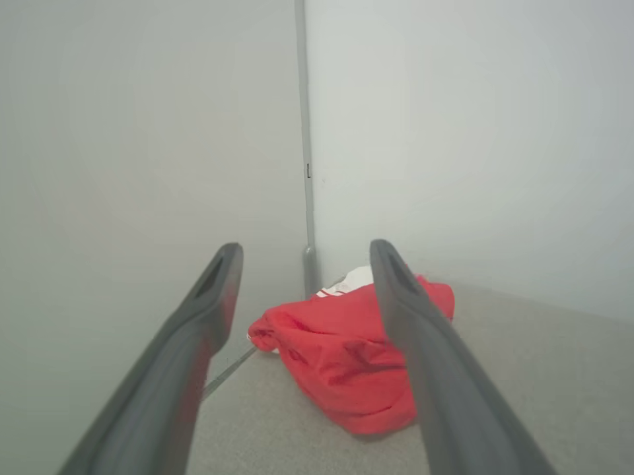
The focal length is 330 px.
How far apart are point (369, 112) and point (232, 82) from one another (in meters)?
0.283

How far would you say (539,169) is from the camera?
21.41 inches

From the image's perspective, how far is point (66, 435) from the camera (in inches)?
16.94

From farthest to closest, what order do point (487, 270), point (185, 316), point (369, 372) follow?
point (487, 270)
point (369, 372)
point (185, 316)

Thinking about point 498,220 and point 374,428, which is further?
point 498,220

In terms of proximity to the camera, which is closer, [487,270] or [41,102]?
[41,102]

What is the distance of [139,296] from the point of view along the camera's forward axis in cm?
48.9

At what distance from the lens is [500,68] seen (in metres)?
0.522

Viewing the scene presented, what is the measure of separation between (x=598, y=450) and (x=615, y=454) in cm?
1.2

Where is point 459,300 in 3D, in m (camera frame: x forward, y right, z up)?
(0.431, 0.190, -0.084)

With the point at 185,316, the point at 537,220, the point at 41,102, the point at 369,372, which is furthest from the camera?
the point at 537,220

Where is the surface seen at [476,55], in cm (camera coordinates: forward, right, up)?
(53.4, 27.4, 31.3)

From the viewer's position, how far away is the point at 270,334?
0.348 metres

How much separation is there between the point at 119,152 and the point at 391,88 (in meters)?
0.495

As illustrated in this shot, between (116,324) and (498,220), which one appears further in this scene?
(498,220)

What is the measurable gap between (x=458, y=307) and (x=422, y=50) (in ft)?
1.520

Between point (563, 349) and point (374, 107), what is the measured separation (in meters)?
0.531

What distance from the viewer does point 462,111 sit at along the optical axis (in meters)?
0.577

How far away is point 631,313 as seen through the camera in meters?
0.538

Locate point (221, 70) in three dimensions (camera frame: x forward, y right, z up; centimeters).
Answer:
(53.8, -16.2, 28.3)

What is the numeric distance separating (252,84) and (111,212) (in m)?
0.346

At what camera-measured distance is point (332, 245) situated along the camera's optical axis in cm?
86.1

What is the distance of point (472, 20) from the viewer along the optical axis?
51.7cm
